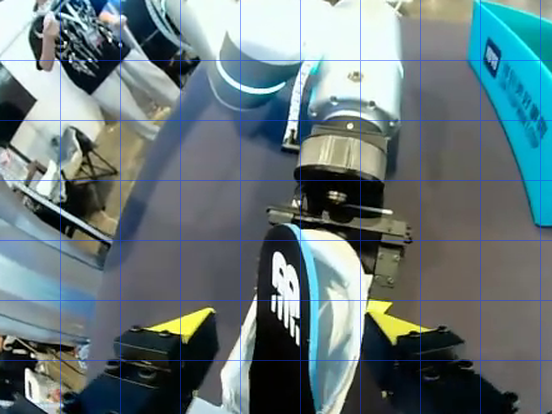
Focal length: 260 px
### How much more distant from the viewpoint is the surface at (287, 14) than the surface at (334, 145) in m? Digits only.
0.052

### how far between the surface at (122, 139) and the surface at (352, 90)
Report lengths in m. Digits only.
2.622

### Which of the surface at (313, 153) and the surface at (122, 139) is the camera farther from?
surface at (122, 139)

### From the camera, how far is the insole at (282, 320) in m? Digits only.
0.158

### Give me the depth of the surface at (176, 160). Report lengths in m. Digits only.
0.443

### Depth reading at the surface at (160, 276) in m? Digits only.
0.335

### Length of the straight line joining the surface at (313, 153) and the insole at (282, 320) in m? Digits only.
0.113

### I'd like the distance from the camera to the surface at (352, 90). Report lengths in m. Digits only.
0.215

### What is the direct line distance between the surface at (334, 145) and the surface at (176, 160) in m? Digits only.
0.352

